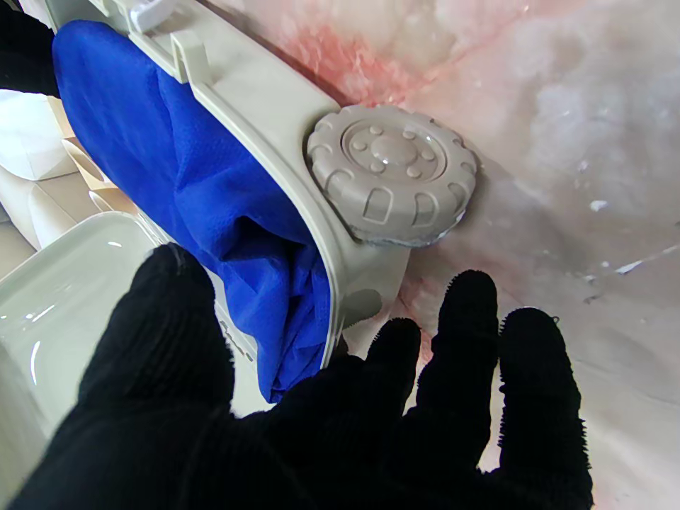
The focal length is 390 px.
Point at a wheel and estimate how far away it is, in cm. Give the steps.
Location: (391, 174)
Opposite edges: (311, 167), (475, 185)
Span in the image = sqrt((475 - 311)^2 + (185 - 167)^2) = 165 px
Physical span: about 5.2 cm
Depth = focal length * physical span / span in the image = 390 * 5.2 / 165 = 12.3 cm
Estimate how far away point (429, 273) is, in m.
0.185
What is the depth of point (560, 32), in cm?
10.1
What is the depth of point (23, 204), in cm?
63.6
